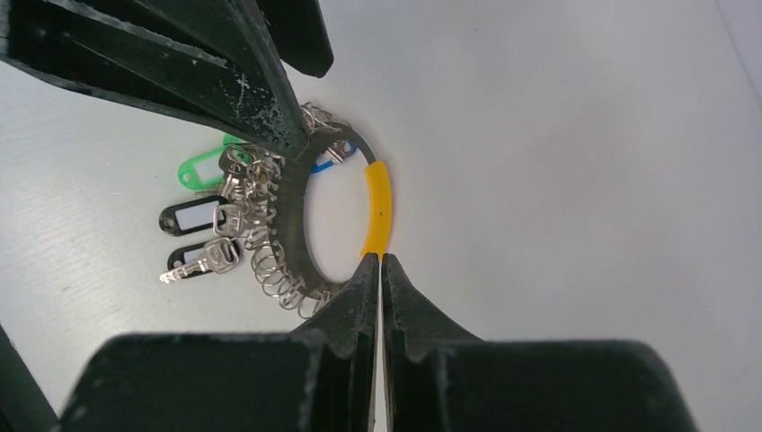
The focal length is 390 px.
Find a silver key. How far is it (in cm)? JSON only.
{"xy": [217, 260], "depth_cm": 27.6}
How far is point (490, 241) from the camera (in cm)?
33.3
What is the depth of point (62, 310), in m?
0.251
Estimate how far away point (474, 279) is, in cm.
32.7
